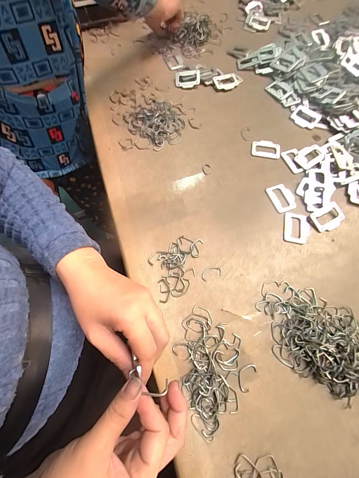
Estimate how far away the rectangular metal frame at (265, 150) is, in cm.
40.8
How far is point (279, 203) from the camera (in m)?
0.369
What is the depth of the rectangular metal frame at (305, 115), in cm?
43.8
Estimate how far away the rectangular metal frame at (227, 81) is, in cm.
47.4
